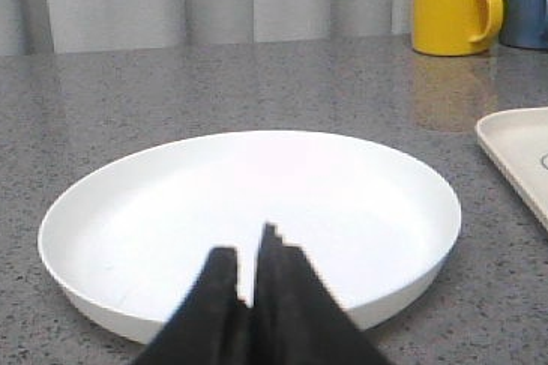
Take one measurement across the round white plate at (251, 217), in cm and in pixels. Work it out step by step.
Physical span ≈ 17.6 cm
Opposite edges: (38, 248), (462, 219)
Apparent span = √((462 − 38)² + (248 − 219)²) = 425 px
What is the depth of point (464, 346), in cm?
26.1
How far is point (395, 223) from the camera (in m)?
0.345
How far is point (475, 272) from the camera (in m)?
0.305
